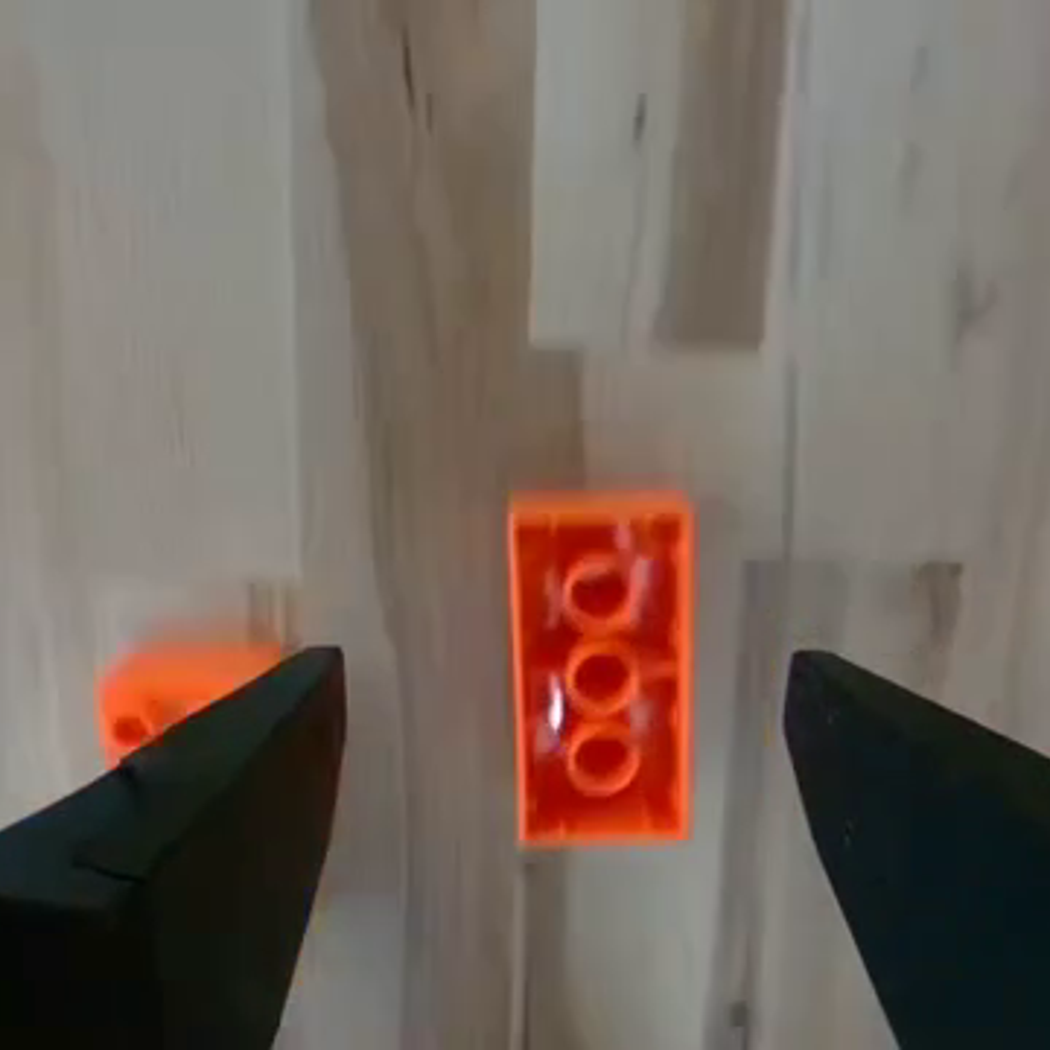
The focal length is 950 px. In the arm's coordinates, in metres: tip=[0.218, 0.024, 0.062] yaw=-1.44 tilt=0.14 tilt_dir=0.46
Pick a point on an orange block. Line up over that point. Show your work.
Orange block: pixel (602, 581)
Going straight down, the gripper lands at: (571, 577)
Offset right in the image ~ 0.006 m
Offset up in the image ~ -0.002 m
Image right, in the arm's axes = (cos(yaw), sin(yaw)) = (cos(-1.44), sin(-1.44)) = (0.130, -0.991)
Image up, in the arm's axes = (-sin(yaw), cos(yaw)) = (0.991, 0.130)
Move = offset right * image right + offset up * image up = 0.006 * (0.130, -0.991) + (-0.002) * (0.991, 0.130) = (-0.001, -0.006) m
Goal = tip + move = (0.218, 0.024) + (-0.001, -0.006) = (0.217, 0.018) m
Distance to move = sqrt((-0.001)**2 + (-0.006)**2) = 0.006 m
Lined up before the move (within 0.02 m)? 0.006 < 0.02, so yes
